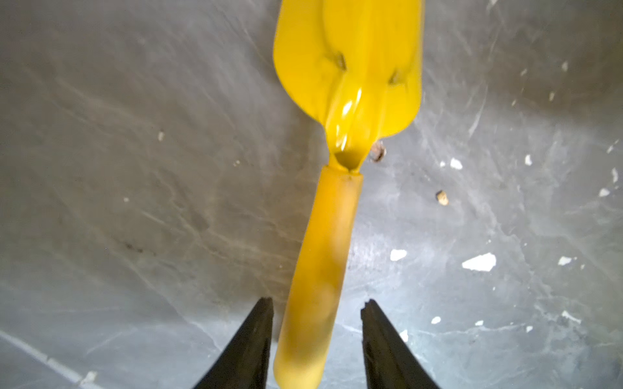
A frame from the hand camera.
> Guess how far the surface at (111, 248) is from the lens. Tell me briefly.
Its depth is about 9.6 centimeters.
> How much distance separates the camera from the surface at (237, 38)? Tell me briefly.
I'd say 9.3 centimeters.
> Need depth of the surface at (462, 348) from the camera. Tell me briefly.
15.3 centimeters or so.
